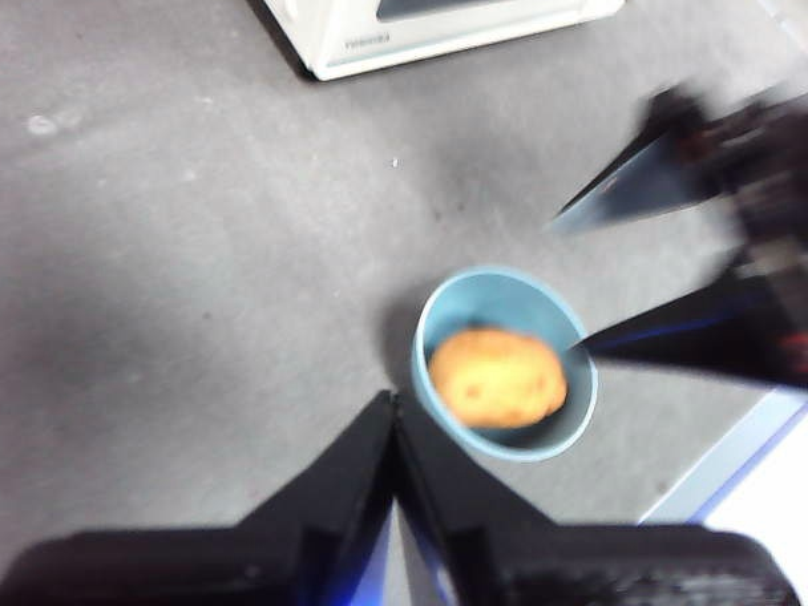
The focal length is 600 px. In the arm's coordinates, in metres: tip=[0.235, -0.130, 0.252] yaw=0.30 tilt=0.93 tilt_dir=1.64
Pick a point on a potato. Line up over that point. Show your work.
Potato: at (499, 376)
Spot straight below the gripper: (263, 567)
Error right in the picture: about 0.121 m
Error up in the picture: about 0.100 m
Picture right, in the arm's axes = (cos(yaw), sin(yaw)) = (cos(0.30), sin(0.30)) = (0.955, 0.296)
Picture up, in the arm's axes = (-sin(yaw), cos(yaw)) = (-0.296, 0.955)
Move = error right * picture right + error up * picture up = 0.121 * (0.955, 0.296) + 0.100 * (-0.296, 0.955) = (0.086, 0.131) m
Goal = tip + move = (0.235, -0.130) + (0.086, 0.131) = (0.321, 0.001) m
Length of the move = sqrt(0.086^2 + 0.131^2) = 0.157 m
Lined up to begin with (within 0.02 m)? 0.157 >= 0.02, so no
